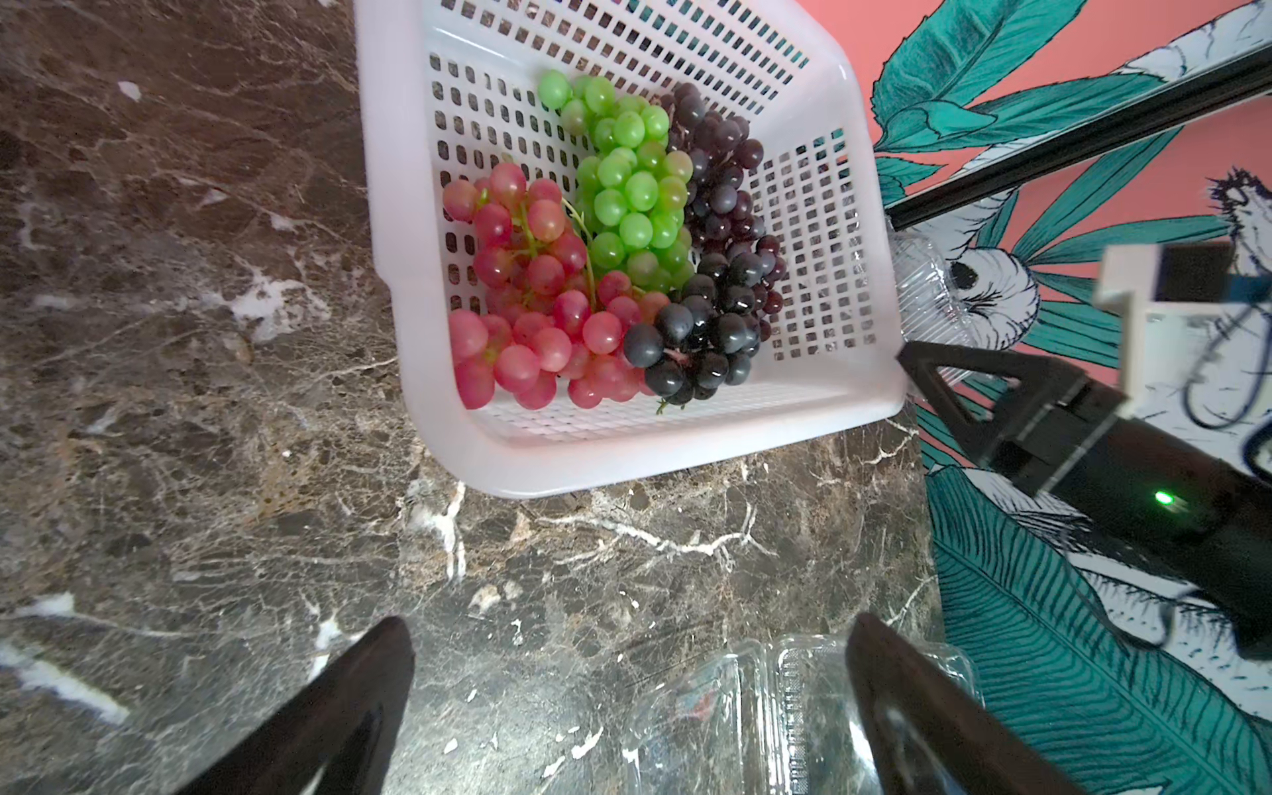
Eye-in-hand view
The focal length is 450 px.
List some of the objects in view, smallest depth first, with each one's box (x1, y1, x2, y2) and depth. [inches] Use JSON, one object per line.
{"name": "red grape bunch", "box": [443, 163, 668, 410], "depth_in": 8.2}
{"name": "green grape bunch", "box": [539, 70, 695, 292], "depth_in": 9.5}
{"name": "white plastic basket", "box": [356, 0, 906, 498], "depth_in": 9.5}
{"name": "clear plastic container", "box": [622, 635, 980, 795], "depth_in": 13.8}

